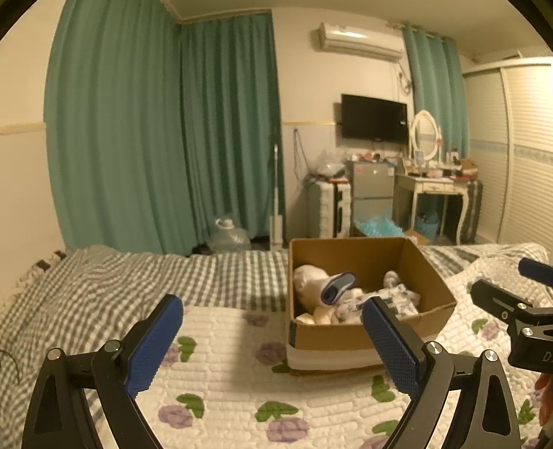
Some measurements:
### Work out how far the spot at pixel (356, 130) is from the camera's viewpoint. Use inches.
74.1 in

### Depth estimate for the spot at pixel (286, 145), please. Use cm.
197.9 cm

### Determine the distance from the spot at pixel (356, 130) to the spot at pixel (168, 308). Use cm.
213.6 cm

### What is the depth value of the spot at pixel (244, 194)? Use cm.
211.6 cm

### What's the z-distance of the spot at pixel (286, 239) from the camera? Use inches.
87.4 in

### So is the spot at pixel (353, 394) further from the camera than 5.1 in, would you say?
Yes

